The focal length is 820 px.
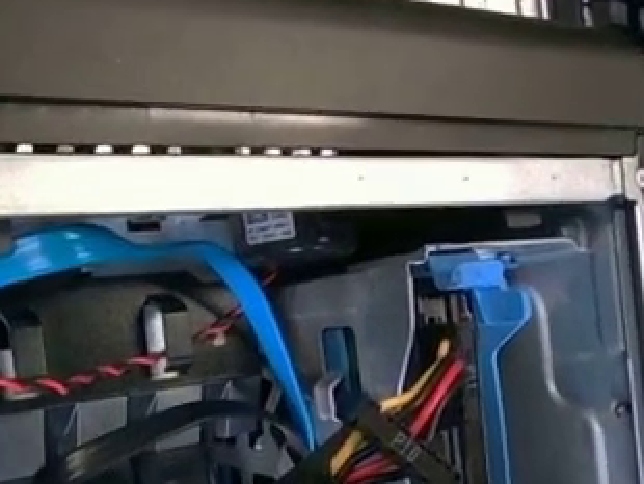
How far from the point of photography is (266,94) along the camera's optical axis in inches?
6.22

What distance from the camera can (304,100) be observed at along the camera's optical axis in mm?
162

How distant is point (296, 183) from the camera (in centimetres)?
16.0

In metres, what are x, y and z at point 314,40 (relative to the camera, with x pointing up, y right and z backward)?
(0.039, -0.001, -0.167)

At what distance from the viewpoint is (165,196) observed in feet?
0.481

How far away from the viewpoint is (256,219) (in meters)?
0.193

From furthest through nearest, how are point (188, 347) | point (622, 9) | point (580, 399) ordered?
1. point (622, 9)
2. point (580, 399)
3. point (188, 347)

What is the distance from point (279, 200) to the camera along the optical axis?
15.8 cm

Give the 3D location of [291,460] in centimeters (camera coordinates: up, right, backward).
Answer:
(-6.2, -0.9, -22.9)

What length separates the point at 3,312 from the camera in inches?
7.48

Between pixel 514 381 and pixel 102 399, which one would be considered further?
pixel 514 381

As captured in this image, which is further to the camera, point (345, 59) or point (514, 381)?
point (514, 381)

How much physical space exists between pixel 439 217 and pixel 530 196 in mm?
25

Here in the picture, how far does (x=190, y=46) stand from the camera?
153 millimetres

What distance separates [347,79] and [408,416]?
0.225 feet

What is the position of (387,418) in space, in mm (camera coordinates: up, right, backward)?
(-31, 12, -141)

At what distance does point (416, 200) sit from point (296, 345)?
0.077 meters

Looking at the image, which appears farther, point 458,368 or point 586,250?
point 586,250

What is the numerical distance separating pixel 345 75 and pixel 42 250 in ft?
0.224

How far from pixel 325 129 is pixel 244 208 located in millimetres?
24

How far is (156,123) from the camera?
14.8 centimetres

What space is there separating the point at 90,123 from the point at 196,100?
0.063ft

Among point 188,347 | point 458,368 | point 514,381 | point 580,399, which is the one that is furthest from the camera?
point 514,381
